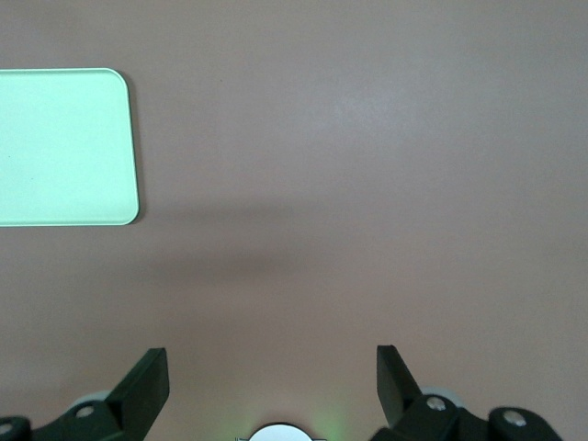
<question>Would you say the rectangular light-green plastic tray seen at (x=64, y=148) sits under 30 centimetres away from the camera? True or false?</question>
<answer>False.</answer>
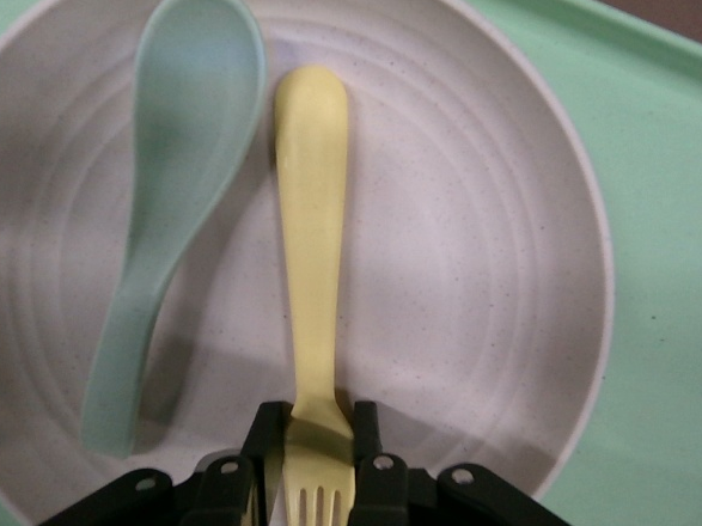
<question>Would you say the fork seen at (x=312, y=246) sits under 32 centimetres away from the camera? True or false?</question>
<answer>True.</answer>
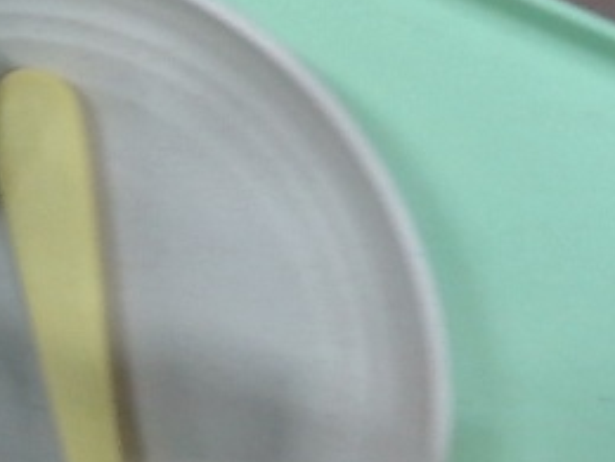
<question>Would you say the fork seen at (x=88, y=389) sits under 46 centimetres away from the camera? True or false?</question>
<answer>True.</answer>
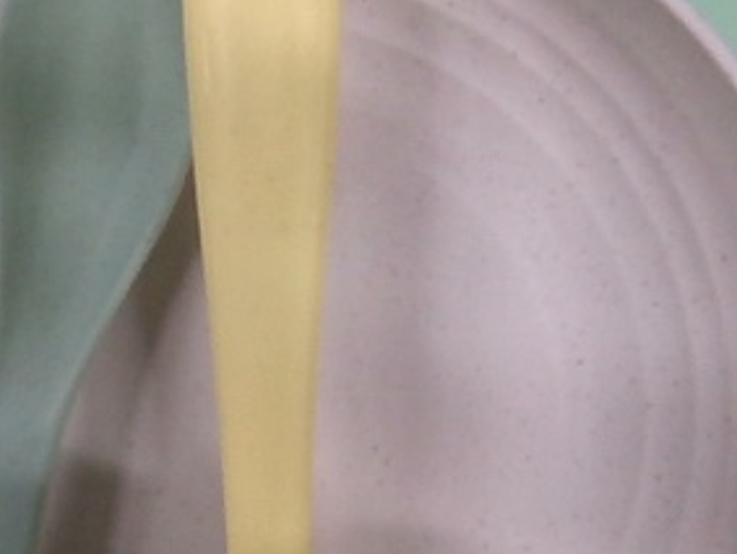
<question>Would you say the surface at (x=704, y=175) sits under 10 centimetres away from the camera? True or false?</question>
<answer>False.</answer>
